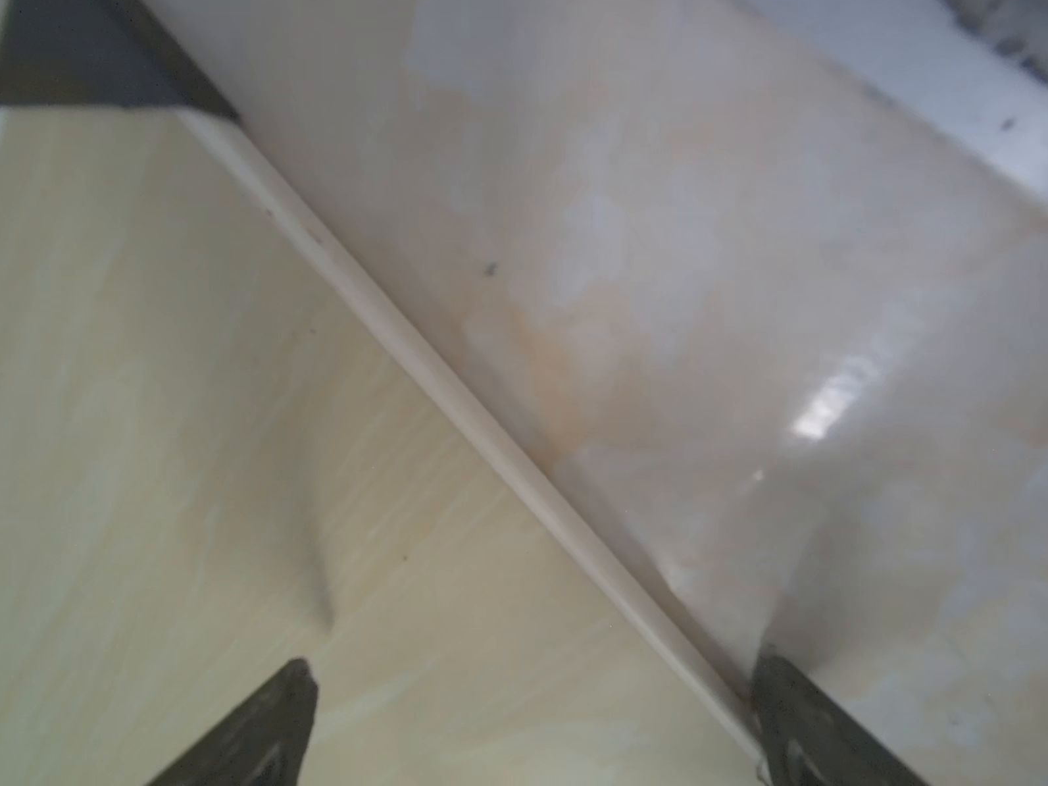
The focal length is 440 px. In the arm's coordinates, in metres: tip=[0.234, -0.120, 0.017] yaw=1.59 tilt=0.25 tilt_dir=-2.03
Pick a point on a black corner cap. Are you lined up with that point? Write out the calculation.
Black corner cap: at (82, 49)
Spot straight below the gripper: (546, 645)
Gap right in the picture ~ -0.075 m
Gap up in the picture ~ 0.107 m
Picture right, in the arm's axes = (cos(yaw), sin(yaw)) = (cos(1.59), sin(1.59)) = (-0.019, 1.000)
Picture up, in the arm's axes = (-sin(yaw), cos(yaw)) = (-1.000, -0.019)
Move = gap right * picture right + gap up * picture up = -0.075 * (-0.019, 1.000) + 0.107 * (-1.000, -0.019) = (-0.106, -0.077) m
New position = tip + move = (0.234, -0.120) + (-0.106, -0.077) = (0.128, -0.197) m
Distance to move = sqrt((-0.106)**2 + (-0.077)**2) = 0.131 m
Lined up (within 0.02 m)? 0.131 >= 0.02, so no
